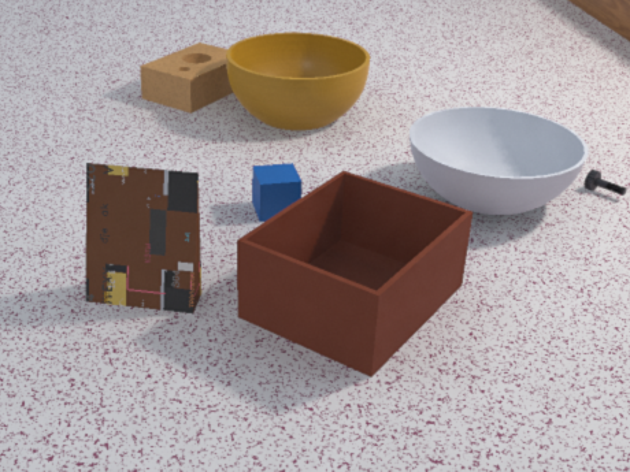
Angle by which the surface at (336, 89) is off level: 85°
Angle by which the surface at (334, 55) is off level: 82°
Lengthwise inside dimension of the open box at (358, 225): 13.1 centimeters
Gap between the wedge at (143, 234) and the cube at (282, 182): 12.0 centimeters
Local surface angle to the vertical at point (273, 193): 0°
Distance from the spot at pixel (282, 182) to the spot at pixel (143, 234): 16.1 centimeters
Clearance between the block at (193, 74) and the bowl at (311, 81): 2.2 centimeters
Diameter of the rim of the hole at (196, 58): 3.5 centimeters
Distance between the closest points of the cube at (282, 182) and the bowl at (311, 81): 12.4 centimeters
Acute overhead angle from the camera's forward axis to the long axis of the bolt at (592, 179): 48°
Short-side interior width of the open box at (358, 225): 10.5 centimeters
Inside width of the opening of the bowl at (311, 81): 14.5 centimeters
